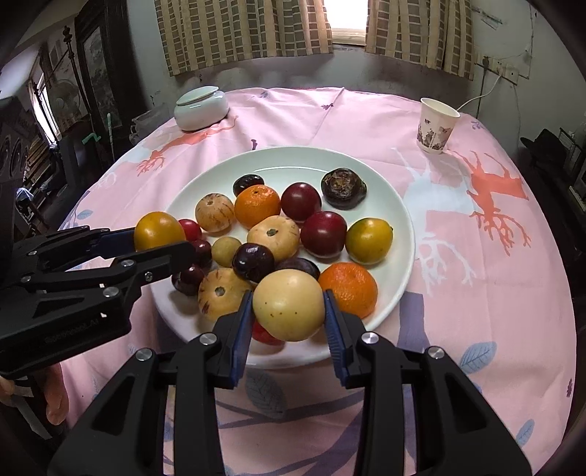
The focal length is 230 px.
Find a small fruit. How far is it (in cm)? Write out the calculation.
Position in the image: (288, 300)
Edge pixels: (252, 305), (324, 305)
Size in pixels = 324 − 252 = 72 px
True size ≈ 3.3 cm
Distance = focal length × true size / size in pixels = 230 × 3.3 / 72 = 10.5 cm
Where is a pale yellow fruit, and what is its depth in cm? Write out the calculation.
Position in the image: (277, 233)
Edge pixels: (259, 223), (297, 249)
Size in pixels = √((297 − 259)² + (249 − 223)²) = 46 px
True size ≈ 4.1 cm
Distance = focal length × true size / size in pixels = 230 × 4.1 / 46 = 20.5 cm
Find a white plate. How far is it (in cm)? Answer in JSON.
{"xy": [281, 167], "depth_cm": 27.7}
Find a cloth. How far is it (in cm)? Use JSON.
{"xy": [285, 420], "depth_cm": 12.5}
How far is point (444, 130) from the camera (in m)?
0.265
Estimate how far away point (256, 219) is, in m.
0.208
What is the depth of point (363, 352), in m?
0.071
